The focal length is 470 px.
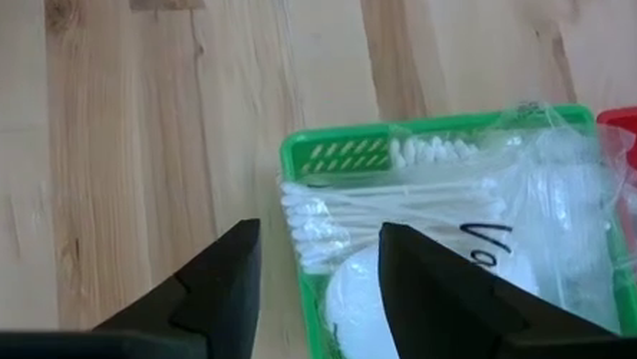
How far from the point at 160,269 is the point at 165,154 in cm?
5.8

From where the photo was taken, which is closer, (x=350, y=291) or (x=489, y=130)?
(x=350, y=291)

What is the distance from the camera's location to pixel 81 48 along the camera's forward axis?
0.230 m

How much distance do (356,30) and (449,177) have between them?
0.417 feet

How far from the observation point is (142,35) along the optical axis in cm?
23.9

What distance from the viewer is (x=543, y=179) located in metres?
0.189

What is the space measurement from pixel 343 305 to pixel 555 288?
3.27 inches

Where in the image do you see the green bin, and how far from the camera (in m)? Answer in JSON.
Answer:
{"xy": [459, 128], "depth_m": 0.209}

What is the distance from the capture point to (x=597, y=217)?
0.203 metres

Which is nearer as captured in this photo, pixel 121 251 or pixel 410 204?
pixel 410 204

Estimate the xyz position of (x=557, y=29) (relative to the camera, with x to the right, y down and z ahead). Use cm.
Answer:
(15.2, -9.7, 30.8)

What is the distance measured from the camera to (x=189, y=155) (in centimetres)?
23.7

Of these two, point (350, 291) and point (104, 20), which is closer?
point (350, 291)

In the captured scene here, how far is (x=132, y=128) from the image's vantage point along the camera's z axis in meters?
0.231

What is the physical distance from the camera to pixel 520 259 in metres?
0.174

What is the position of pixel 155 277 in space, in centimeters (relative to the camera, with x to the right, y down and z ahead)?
(-8.0, 4.8, 22.5)

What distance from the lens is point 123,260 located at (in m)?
0.222

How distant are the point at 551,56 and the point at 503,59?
0.115 feet
